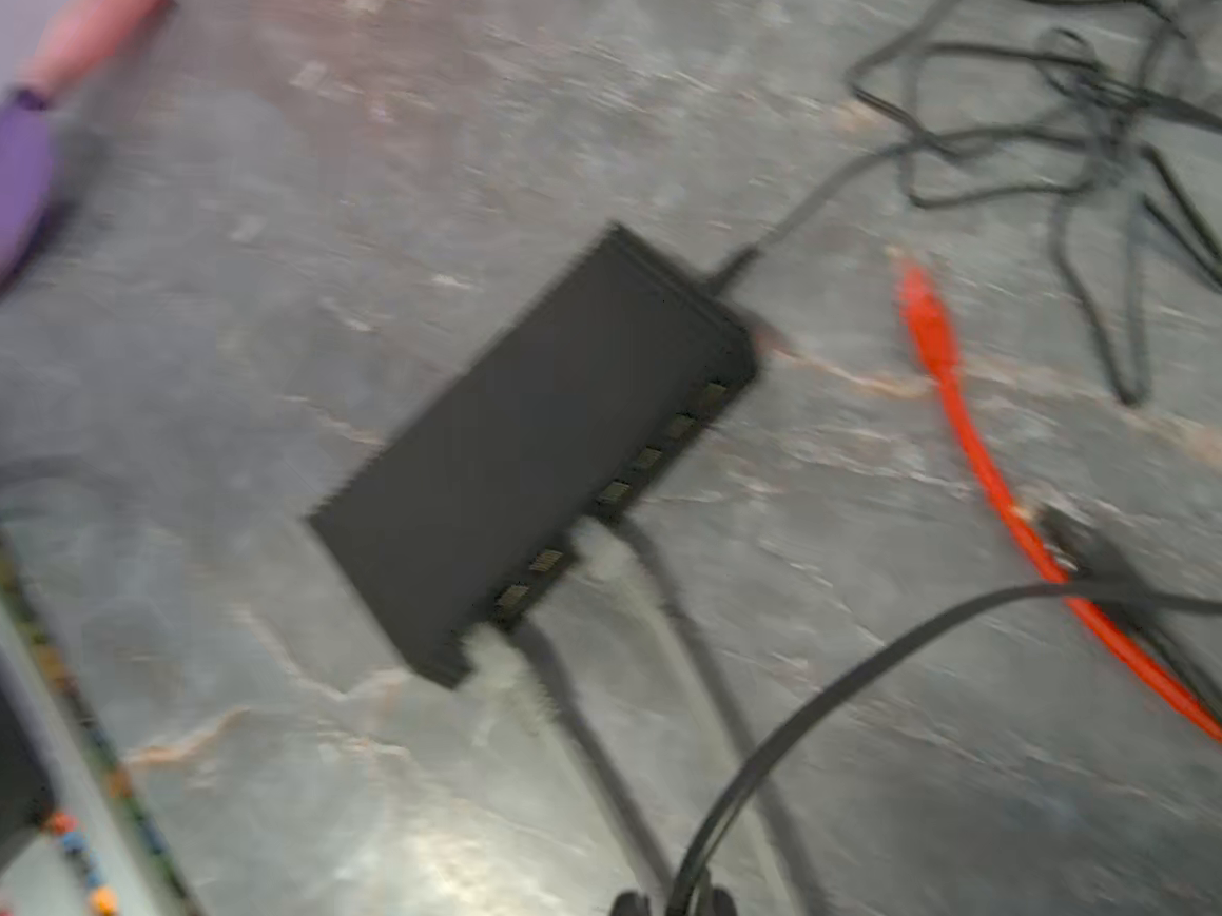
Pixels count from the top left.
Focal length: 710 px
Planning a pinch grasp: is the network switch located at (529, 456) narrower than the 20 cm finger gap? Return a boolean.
true

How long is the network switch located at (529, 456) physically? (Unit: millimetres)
138 mm

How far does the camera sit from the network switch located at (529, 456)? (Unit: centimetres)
21.9 cm

